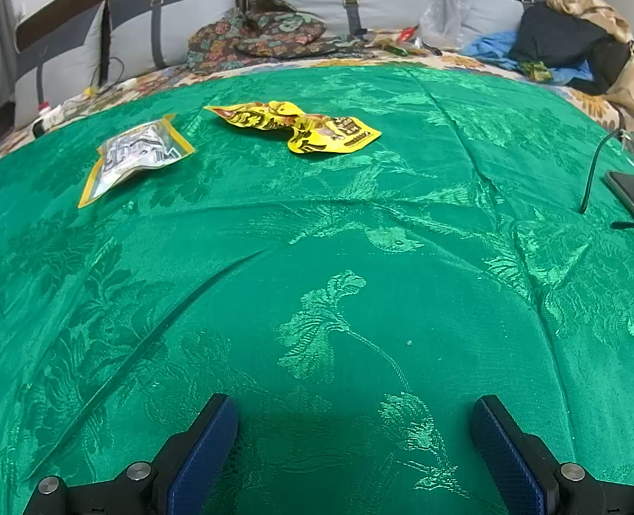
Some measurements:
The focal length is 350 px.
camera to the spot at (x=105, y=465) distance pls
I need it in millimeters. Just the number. 98
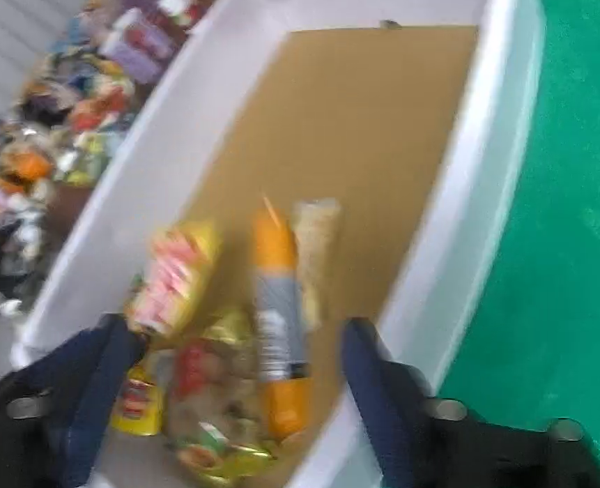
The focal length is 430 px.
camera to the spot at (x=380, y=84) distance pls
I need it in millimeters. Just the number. 360
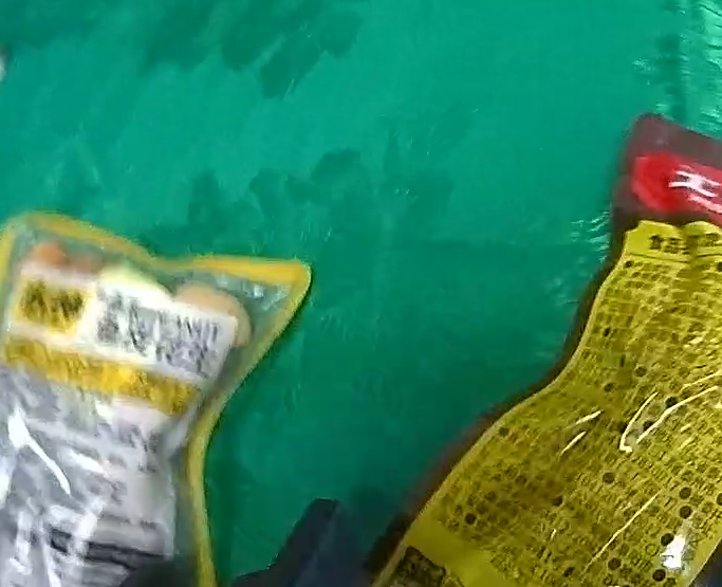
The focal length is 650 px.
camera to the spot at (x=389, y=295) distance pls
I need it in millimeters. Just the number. 148
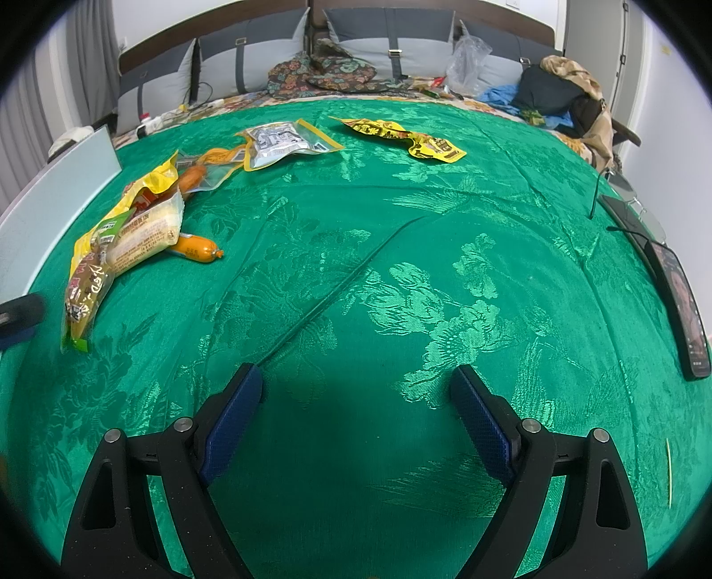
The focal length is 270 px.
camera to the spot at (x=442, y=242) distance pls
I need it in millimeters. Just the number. 167
